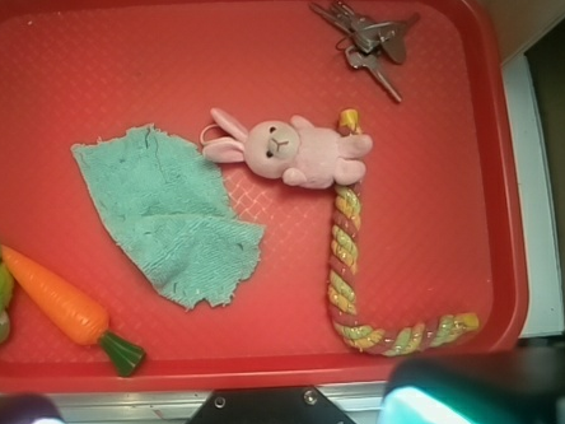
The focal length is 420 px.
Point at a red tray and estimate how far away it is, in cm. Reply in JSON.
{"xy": [229, 12], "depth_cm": 31.5}
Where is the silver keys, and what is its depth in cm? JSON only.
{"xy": [364, 35], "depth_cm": 30.5}
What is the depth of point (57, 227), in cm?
29.8
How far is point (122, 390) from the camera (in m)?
0.28
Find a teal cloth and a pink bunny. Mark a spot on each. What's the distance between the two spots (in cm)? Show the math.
Teal cloth: pixel (171, 214), depth ~ 29.0 cm
Pink bunny: pixel (290, 150), depth ~ 26.7 cm
Offset across the image ~ 8.8 cm
Depth offset = 29.0 - 26.7 = 2.3 cm
Distance = sqrt(offset across the image**2 + depth offset**2) = sqrt(8.8**2 + 2.3**2) = 9.1 cm
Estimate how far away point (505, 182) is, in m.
0.29
